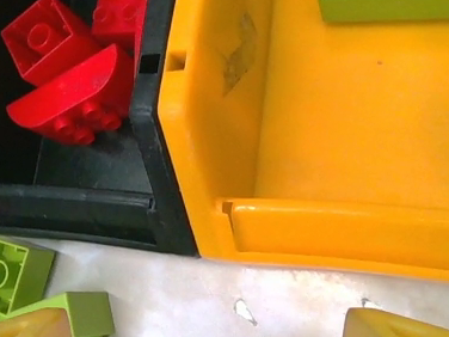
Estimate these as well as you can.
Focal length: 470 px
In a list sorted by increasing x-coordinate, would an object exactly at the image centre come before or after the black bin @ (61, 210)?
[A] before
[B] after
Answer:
B
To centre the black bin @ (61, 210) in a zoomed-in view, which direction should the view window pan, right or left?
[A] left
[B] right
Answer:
A
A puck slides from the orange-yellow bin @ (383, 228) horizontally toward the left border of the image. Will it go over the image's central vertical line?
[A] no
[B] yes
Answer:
B
